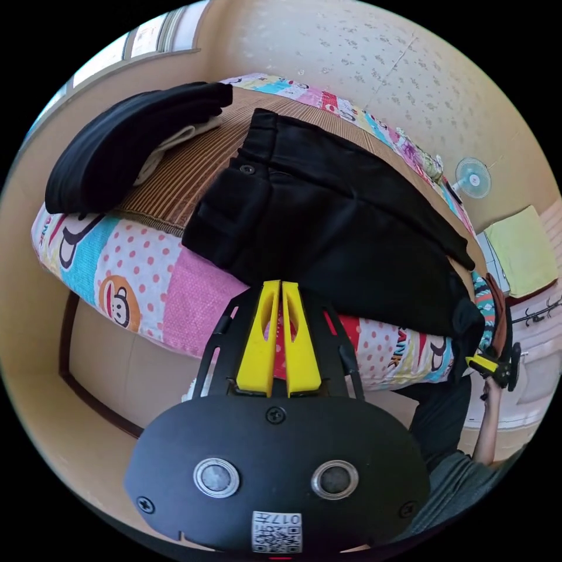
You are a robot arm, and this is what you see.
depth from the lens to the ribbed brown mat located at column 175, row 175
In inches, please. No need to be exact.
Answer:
Around 8 inches
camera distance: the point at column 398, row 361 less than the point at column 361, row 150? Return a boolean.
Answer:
True
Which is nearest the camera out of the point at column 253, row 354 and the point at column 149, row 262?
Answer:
The point at column 253, row 354
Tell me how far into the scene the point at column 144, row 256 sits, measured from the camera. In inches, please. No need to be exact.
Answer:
Around 6 inches
